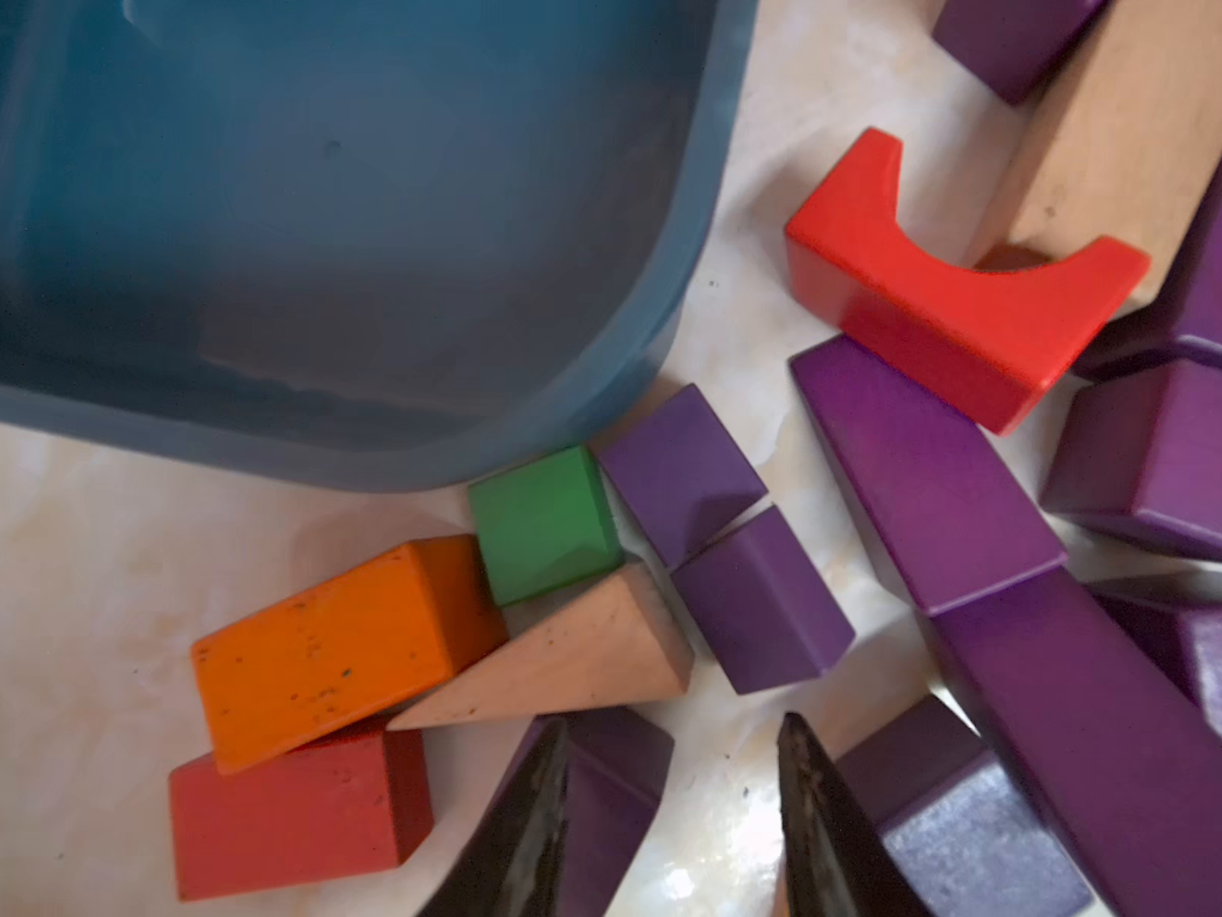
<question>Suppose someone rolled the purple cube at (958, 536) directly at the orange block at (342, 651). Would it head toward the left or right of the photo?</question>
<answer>left</answer>
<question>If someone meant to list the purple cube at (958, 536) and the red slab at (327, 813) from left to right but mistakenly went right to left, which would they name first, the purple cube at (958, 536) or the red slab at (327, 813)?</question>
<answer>the purple cube</answer>
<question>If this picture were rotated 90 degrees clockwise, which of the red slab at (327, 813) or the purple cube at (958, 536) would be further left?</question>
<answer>the red slab</answer>
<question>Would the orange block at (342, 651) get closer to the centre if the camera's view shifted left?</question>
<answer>yes</answer>
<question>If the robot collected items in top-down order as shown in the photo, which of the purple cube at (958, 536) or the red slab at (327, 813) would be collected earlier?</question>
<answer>the purple cube</answer>
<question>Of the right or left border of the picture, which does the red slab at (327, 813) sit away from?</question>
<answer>right</answer>
